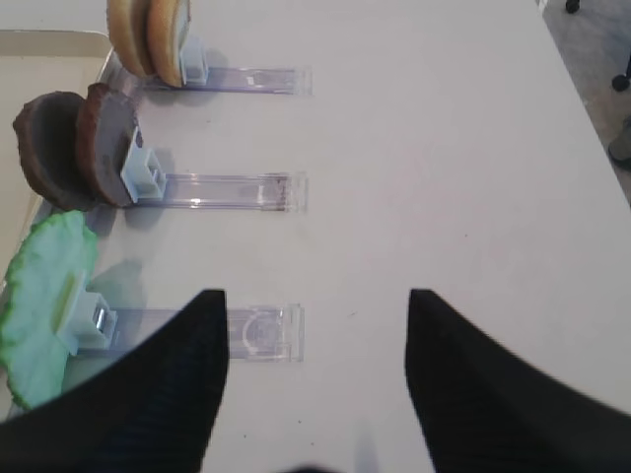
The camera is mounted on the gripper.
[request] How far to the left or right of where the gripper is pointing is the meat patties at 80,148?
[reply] My estimate is 140 mm left.
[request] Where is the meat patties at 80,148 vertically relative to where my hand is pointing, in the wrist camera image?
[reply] Move 9 mm up.
